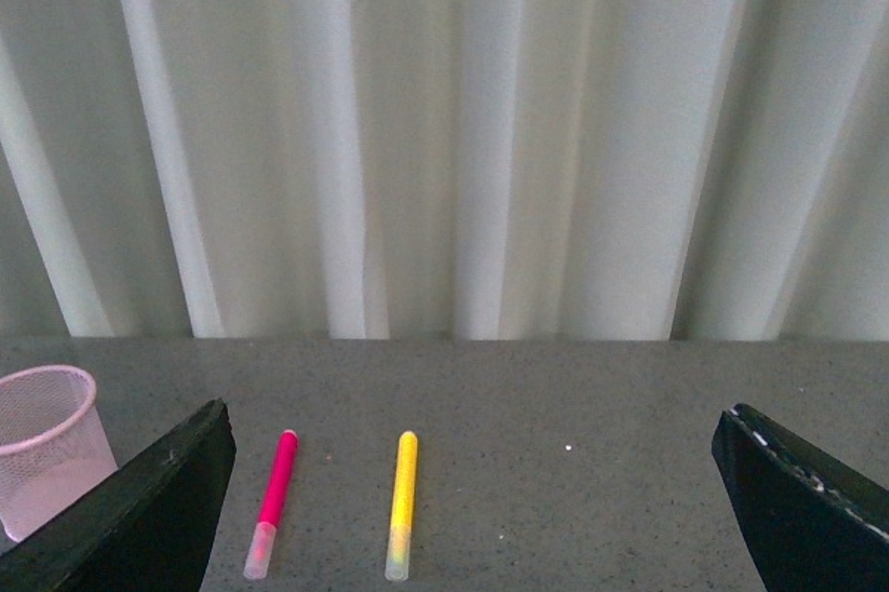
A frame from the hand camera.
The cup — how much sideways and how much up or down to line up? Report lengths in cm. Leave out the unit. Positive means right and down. (-25, +22)
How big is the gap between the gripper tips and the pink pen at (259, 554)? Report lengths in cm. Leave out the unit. 36
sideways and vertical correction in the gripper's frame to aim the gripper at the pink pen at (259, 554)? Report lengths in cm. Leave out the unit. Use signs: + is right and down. (-12, +29)
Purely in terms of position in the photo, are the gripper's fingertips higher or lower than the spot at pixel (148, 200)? lower
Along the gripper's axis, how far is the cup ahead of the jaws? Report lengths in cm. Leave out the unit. 19
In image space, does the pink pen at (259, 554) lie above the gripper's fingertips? no
